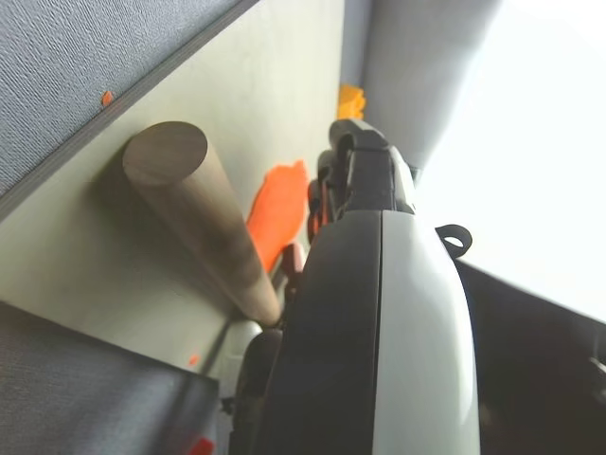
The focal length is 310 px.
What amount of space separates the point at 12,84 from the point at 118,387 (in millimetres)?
137

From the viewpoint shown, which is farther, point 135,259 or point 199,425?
point 199,425

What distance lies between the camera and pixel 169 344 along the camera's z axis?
0.526ft

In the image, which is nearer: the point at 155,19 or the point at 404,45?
the point at 155,19

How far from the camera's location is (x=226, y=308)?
0.703ft

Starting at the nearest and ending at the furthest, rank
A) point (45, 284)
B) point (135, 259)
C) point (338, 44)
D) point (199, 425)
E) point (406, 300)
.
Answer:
point (406, 300) → point (45, 284) → point (135, 259) → point (338, 44) → point (199, 425)

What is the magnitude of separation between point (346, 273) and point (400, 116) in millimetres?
328

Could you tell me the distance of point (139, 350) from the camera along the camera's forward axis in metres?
0.139

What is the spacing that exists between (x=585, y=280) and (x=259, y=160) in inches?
21.12

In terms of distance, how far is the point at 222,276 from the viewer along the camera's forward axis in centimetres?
13.4

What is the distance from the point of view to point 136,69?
3.64 inches

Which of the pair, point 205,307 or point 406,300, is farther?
point 205,307

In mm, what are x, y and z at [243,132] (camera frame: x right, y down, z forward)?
(-41, -52, 149)

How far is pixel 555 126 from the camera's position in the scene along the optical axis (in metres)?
0.304

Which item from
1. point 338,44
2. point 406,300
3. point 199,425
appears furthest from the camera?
point 199,425

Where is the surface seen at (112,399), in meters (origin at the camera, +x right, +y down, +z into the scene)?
(-0.104, 0.078, 0.144)

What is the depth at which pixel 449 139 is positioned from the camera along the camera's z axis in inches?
13.75

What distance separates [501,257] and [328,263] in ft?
1.693

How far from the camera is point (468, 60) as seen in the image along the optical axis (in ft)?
0.904

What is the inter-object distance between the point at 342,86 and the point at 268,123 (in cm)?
13.5

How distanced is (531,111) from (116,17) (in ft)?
1.139

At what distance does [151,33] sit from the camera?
0.092 m

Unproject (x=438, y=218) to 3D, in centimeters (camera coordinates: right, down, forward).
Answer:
(17.4, -3.2, 47.8)
